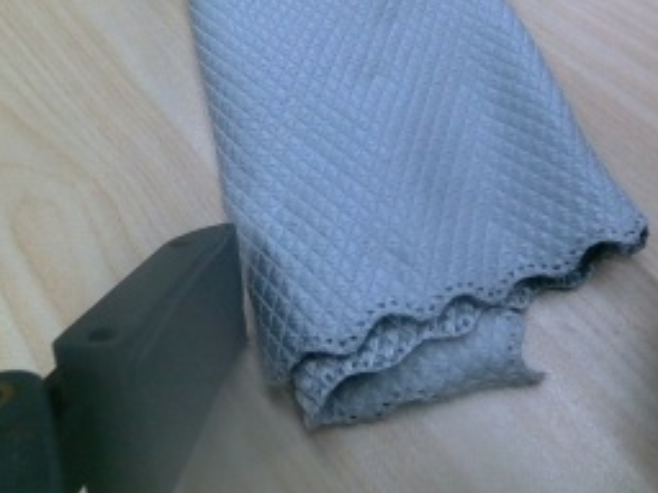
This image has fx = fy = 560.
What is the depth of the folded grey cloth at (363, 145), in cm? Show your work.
Physical span ~ 7.2 cm
Opposite edges: (222, 177), (563, 100)
Span in the image = sqrt((563 - 222)**2 + (177 - 100)**2) = 350 px
Distance = focal length * physical span / span in the image = 560 * 7.2 / 350 = 11.5 cm
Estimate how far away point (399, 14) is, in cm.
12.9
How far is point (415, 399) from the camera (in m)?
0.093
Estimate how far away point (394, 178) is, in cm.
10.7
